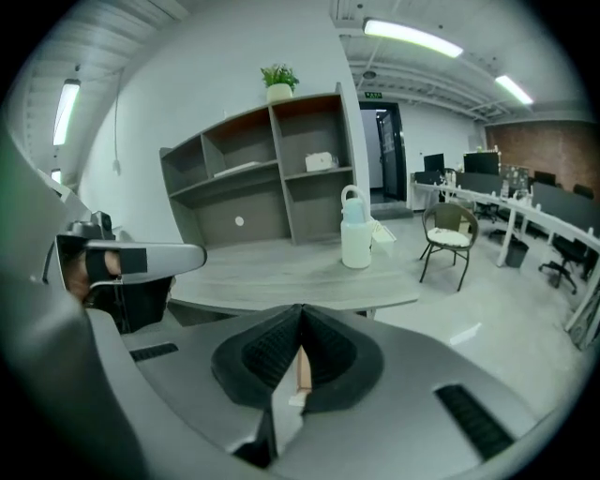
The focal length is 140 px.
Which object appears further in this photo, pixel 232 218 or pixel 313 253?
pixel 232 218

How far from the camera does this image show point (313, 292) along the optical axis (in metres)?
0.305

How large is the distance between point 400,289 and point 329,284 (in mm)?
161

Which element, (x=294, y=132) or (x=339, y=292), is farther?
(x=294, y=132)

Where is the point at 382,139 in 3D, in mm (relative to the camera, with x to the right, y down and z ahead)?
(1949, -2428, 2748)

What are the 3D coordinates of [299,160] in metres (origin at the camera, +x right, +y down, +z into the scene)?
(-0.010, -0.325, 0.544)

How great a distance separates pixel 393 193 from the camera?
2983mm

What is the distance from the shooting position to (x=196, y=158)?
566 mm

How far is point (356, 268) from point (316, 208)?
33.9 cm

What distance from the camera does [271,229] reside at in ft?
2.205

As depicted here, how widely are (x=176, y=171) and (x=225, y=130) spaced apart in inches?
15.09

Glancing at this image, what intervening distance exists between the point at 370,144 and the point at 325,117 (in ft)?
11.134

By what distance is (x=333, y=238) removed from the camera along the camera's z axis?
0.570 meters

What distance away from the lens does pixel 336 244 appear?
516 millimetres

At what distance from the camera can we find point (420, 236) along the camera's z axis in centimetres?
182.0

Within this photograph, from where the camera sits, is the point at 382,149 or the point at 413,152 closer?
the point at 413,152

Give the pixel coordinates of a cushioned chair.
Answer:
[451, 231]

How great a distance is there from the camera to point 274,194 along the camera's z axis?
0.608 m
